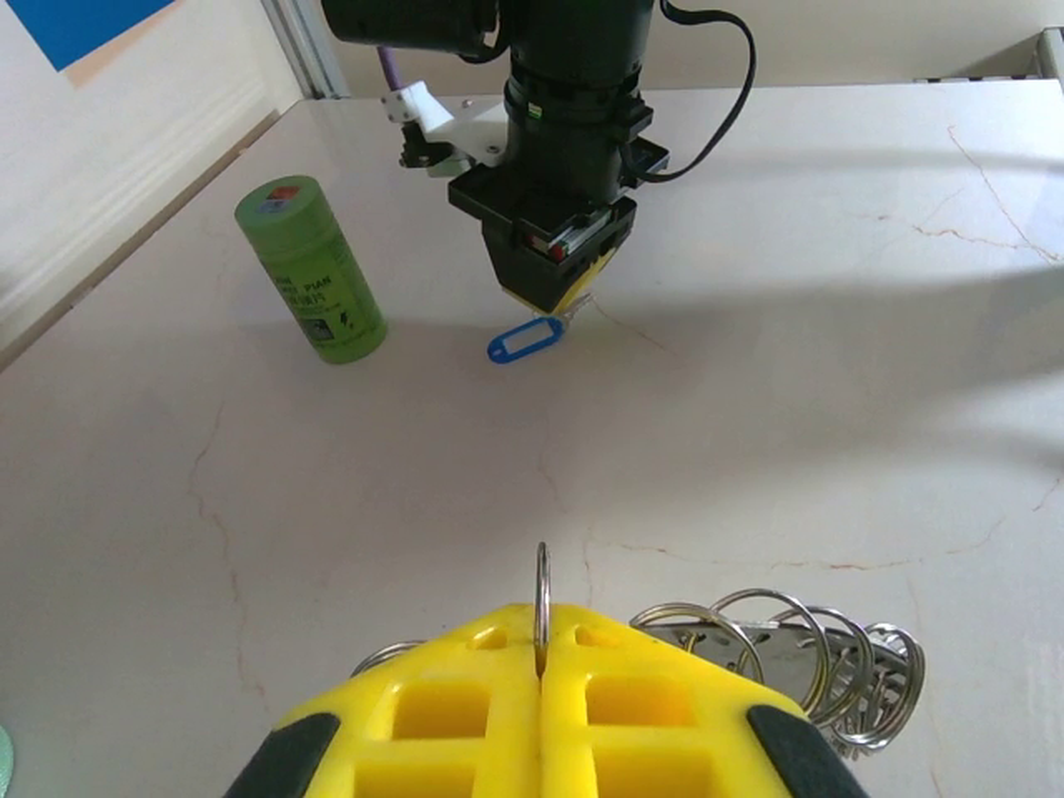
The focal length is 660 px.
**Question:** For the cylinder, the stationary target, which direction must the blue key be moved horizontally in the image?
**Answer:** Left

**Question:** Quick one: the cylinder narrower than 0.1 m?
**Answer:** Yes

